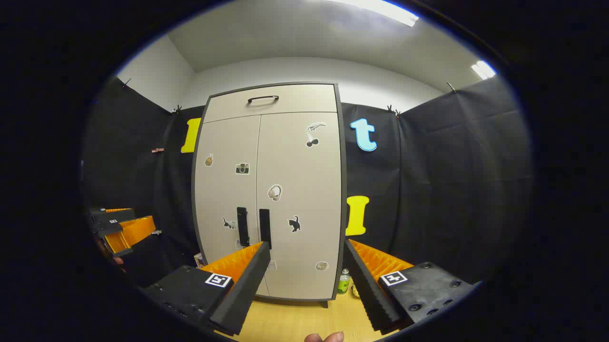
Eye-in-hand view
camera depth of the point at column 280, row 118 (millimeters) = 474
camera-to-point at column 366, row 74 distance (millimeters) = 1334
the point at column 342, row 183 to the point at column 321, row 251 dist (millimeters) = 252
